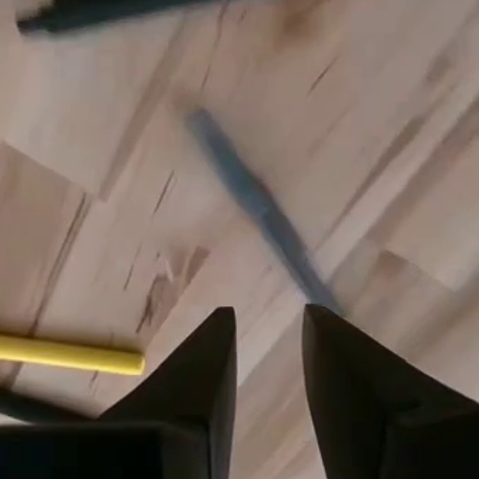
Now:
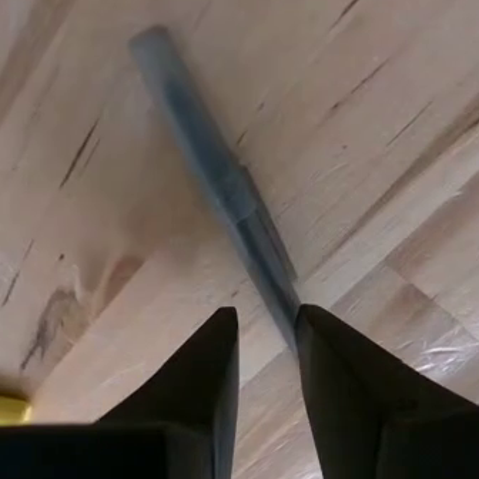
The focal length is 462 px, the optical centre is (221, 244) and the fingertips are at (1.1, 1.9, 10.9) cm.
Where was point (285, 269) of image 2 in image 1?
[301, 247]
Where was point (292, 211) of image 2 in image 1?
[300, 209]
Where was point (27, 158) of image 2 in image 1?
[134, 196]
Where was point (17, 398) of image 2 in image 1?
[136, 352]
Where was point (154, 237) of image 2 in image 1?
[215, 236]
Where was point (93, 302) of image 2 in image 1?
[180, 283]
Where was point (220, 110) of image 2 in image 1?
[247, 154]
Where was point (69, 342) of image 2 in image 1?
[166, 311]
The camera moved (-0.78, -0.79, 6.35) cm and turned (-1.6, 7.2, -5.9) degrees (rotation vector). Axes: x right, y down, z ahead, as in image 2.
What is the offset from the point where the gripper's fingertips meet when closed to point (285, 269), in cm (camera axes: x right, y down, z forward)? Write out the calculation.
Same point in image 1: (301, 247)
Lens distortion: small
Without the rotation = (301, 247) rotated by (1.6, -7.2, 5.9) degrees = (242, 239)
Parallax in x = 242 − 285 = -43 px
Pixels from centre = 242 − 221 = 21 px
Depth = (focal length × move right − pixels from centre × move ahead) / parallax = (462 × (-0.78) − 21 × 6.35) / (-43) = (-360.36 − 133.35) / (-43) = -493.71 / (-43) = 11.5 cm
Right of the camera = (x − centre x) × depth / focal length = (285 − 221) × 11.5 / 462 = 1.6 cm
Down from the camera = (y − centre y) × depth / focal length = (269 − 244) × 11.5 / 462 = 0.6 cm
Offset = (right, down, depth) − fingertips = (1.6, 0.6, 11.5) − (1.1, 1.9, 10.9) = (0.5, -1.3, 0.6) cm
Between the fingers? maybe
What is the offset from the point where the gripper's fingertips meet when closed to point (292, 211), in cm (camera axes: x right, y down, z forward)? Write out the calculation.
Same point in image 1: (300, 209)
Lens distortion: small
Without the rotation = (300, 209) rotated by (1.6, -7.2, 5.9) degrees = (245, 202)
Parallax in x = 245 − 292 = -47 px
Pixels from centre = 245 − 221 = 24 px
Depth = (focal length × move right − pixels from centre × move ahead) / parallax = (462 × (-0.78) − 24 × 6.35) / (-47) = (-360.36 − 152.4) / (-47) = -512.76 / (-47) = 10.9 cm
Right of the camera = (x − centre x) × depth / focal length = (292 − 221) × 10.9 / 462 = 1.7 cm
Down from the camera = (y − centre y) × depth / focal length = (211 − 244) × 10.9 / 462 = -0.8 cm
Offset = (right, down, depth) − fingertips = (1.7, -0.8, 10.9) − (1.1, 1.9, 10.9) = (0.6, -2.7, 0.0) cm
Between the fingers? no
